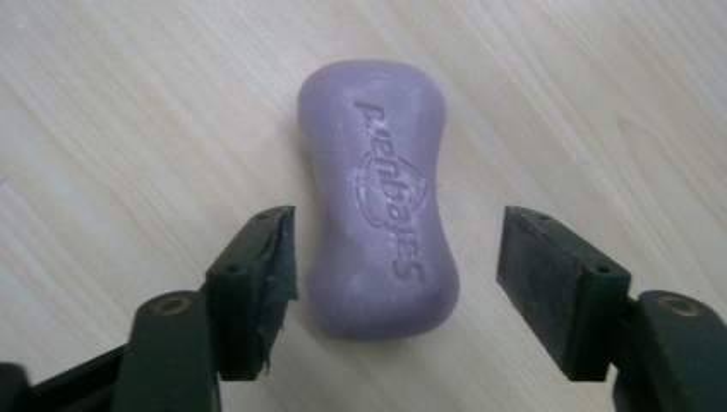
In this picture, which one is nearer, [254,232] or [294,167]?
[254,232]

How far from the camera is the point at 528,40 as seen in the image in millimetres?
169

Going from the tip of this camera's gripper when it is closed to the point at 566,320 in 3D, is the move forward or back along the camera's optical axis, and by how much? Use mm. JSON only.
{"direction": "back", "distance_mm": 39}

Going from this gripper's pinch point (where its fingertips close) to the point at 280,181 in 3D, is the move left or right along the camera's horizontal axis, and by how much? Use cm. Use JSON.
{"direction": "left", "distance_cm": 4.1}

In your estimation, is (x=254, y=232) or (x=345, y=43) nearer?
(x=254, y=232)

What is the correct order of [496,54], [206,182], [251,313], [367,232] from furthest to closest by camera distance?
[496,54]
[206,182]
[367,232]
[251,313]

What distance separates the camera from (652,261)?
0.169 meters

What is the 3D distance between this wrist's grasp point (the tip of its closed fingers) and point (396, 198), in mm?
9

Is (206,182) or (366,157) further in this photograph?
(206,182)

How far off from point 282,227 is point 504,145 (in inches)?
4.48

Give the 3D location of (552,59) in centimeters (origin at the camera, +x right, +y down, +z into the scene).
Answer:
(8.7, -6.7, 17.0)

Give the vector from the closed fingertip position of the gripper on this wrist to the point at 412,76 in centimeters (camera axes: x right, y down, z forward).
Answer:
(0.7, -4.9, 1.0)

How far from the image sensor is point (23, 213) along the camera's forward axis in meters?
0.127

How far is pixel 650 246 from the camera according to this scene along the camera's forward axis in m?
0.170

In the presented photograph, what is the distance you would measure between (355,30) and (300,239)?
0.089 meters

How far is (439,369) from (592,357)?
8.5 cm

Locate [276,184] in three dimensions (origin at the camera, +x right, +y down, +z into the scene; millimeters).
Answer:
(-33, -8, 143)

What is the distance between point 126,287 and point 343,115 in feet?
0.319

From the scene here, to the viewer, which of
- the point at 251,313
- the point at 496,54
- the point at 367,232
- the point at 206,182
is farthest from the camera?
the point at 496,54

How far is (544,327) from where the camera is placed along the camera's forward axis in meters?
0.083

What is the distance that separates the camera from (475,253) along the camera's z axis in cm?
15.5

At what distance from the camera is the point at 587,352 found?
72 millimetres

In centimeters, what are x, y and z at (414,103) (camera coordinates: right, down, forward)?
(1.6, -3.3, 12.0)

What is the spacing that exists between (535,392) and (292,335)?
103 mm

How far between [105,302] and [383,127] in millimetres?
113

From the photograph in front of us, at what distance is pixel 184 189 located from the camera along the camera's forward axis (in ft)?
0.450

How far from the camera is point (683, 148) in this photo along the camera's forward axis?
0.584 feet
